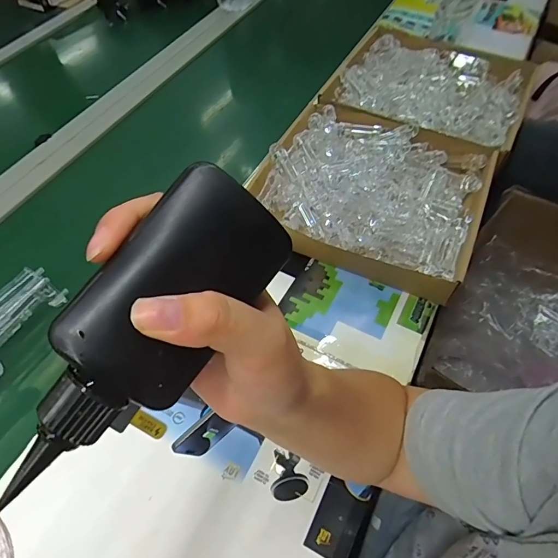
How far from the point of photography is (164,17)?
1118mm

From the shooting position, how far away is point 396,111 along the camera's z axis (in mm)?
719

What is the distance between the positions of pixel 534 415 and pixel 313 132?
1.624 feet

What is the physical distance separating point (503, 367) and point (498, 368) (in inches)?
0.45

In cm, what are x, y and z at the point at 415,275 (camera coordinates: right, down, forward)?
(16.6, -0.4, 49.5)

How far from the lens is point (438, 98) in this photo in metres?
0.708

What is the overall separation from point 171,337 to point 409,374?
384 mm

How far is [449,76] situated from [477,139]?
180mm

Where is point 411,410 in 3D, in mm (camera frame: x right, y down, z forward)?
(112, 111, 341)

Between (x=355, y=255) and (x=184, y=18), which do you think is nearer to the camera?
(x=355, y=255)

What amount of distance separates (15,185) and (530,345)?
90.2cm

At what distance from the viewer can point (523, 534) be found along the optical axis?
25.4cm

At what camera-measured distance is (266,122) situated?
47.90 inches

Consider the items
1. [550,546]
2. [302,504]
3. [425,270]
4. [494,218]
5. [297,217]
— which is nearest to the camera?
[550,546]

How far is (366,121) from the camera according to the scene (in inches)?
26.39

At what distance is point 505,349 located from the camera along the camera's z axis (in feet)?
2.342

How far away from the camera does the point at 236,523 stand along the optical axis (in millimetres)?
393

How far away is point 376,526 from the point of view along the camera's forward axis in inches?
20.82

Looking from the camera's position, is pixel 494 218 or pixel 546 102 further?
pixel 546 102

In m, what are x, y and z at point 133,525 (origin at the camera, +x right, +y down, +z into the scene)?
(-0.141, 0.238, 0.393)

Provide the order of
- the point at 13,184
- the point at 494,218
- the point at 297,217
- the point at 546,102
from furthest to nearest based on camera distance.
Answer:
1. the point at 546,102
2. the point at 494,218
3. the point at 13,184
4. the point at 297,217

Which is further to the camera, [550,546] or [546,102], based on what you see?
[546,102]

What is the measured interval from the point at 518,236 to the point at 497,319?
0.232m
